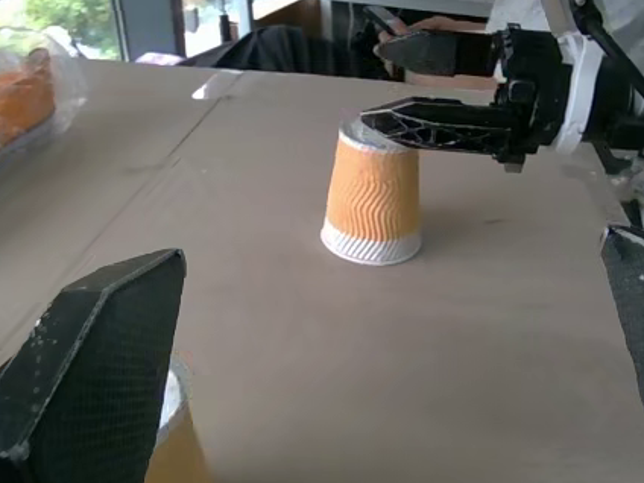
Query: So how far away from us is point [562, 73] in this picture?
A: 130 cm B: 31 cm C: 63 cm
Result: B: 31 cm
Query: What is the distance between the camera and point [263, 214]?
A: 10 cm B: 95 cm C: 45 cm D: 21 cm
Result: C: 45 cm
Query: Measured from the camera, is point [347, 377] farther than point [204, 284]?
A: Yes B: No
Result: B: No
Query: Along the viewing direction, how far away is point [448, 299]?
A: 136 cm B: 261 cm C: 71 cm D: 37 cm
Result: D: 37 cm
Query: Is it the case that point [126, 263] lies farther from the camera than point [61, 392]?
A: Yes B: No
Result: A: Yes
